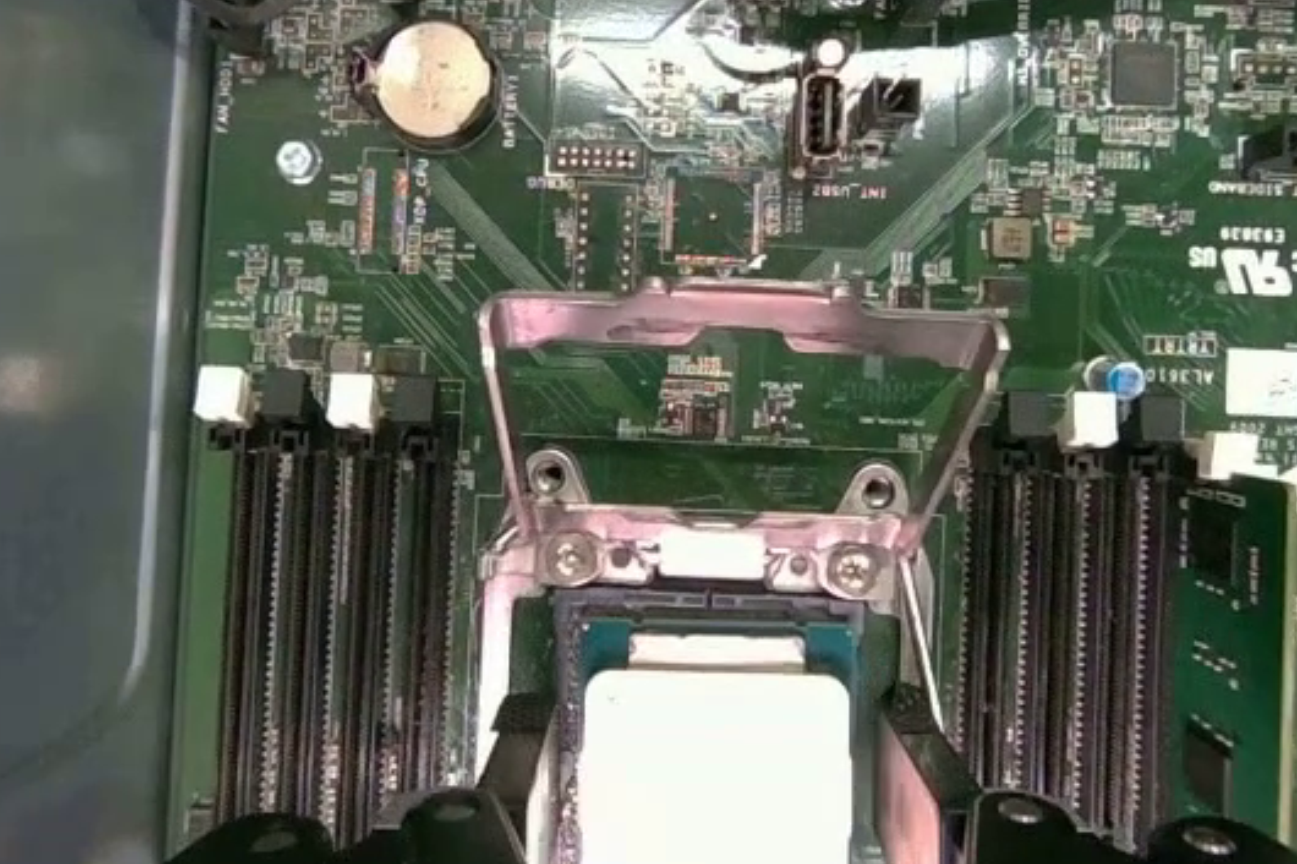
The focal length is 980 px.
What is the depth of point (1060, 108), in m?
0.168
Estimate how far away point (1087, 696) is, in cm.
16.0
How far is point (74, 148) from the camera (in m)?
0.135
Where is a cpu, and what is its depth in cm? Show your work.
Position in the image: (715, 767)
Edge pixels: (578, 767), (852, 767)
Span in the image = 852 − 578 = 274 px
Real span ≈ 4.3 cm
Depth = focal length × real span / span in the image = 980 × 4.3 / 274 = 15.4 cm
